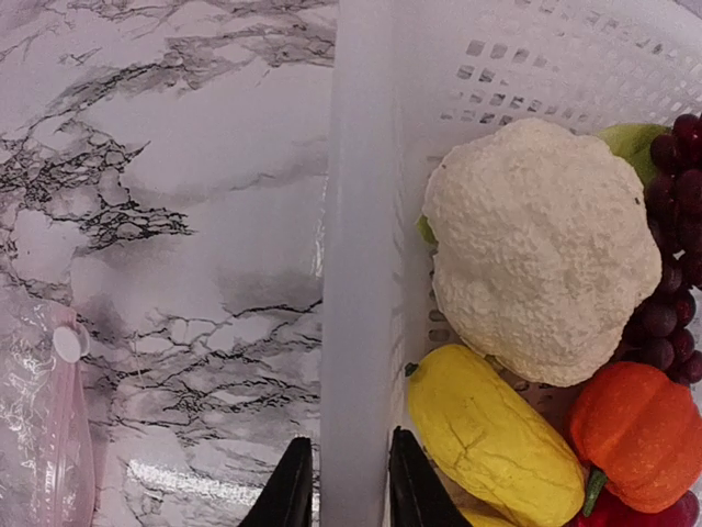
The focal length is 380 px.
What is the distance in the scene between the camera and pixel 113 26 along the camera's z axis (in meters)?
0.186

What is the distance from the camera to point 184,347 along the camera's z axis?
172mm

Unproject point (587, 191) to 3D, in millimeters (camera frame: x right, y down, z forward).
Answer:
(81, -23, 105)

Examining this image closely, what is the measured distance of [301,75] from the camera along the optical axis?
188mm

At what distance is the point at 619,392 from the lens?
0.399ft

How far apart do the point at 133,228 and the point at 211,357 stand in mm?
78

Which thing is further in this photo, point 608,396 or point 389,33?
point 608,396

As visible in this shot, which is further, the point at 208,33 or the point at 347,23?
the point at 208,33

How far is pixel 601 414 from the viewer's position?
0.122 metres

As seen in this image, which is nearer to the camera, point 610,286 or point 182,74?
point 610,286

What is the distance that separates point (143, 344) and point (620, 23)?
0.852ft

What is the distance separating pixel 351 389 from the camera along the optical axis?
7.0 centimetres

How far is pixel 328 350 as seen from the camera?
71 millimetres

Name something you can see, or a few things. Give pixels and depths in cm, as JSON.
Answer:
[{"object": "cauliflower", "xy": [538, 253], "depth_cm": 11.0}]

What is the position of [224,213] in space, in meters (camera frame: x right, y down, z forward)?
(-0.058, -0.023, 0.179)

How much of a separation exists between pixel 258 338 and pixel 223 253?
0.146 ft

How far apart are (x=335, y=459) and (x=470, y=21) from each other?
5.47 inches

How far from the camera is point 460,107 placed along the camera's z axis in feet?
0.507
